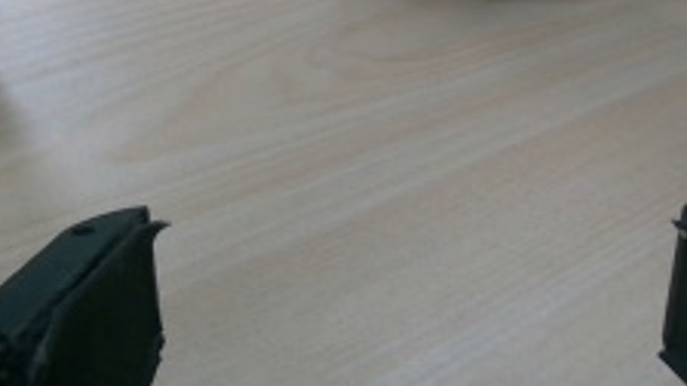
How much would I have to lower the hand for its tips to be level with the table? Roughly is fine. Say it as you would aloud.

fifty-five millimetres

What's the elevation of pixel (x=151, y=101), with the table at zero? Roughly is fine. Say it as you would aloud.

zero millimetres

